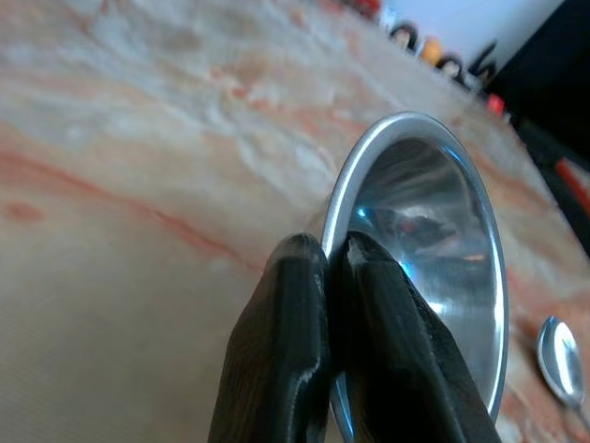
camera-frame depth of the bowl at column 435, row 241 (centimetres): 17.2
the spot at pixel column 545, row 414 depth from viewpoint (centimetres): 21.1
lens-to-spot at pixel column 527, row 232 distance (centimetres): 40.6
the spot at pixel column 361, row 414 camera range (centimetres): 6.6
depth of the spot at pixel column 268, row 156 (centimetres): 25.2
